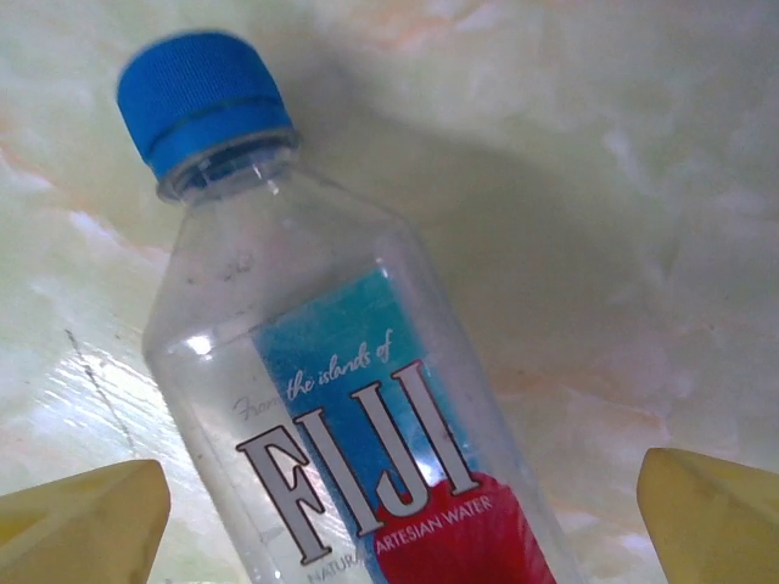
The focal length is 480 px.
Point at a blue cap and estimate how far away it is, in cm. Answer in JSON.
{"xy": [196, 91], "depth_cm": 8.3}
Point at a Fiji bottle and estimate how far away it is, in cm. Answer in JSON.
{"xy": [309, 358], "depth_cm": 7.4}
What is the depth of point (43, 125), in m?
0.13
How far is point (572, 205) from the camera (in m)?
0.12
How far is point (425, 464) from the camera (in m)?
0.08
